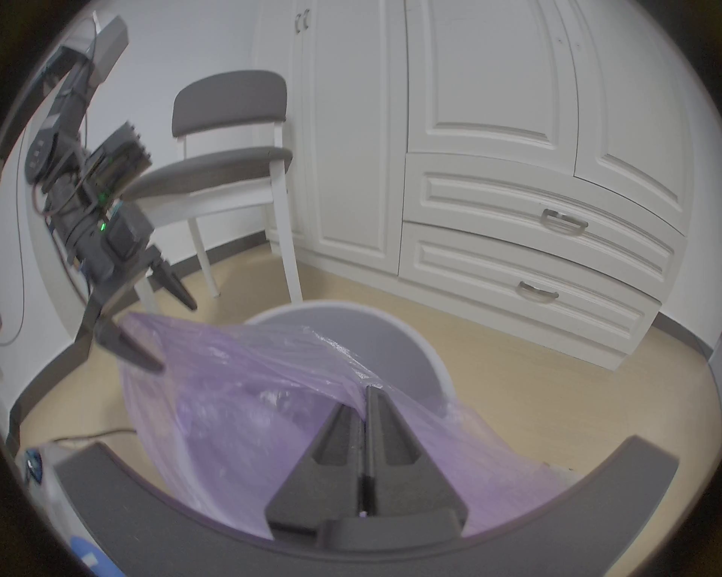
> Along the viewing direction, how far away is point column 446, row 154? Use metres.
About 0.382 m.
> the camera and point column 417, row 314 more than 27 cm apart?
Yes.
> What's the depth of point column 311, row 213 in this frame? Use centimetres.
About 72.8 cm.
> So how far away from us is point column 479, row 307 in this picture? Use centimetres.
About 51.3 cm.
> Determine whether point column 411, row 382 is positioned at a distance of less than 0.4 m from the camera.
Yes.
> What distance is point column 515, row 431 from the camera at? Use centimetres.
About 26.1 cm.
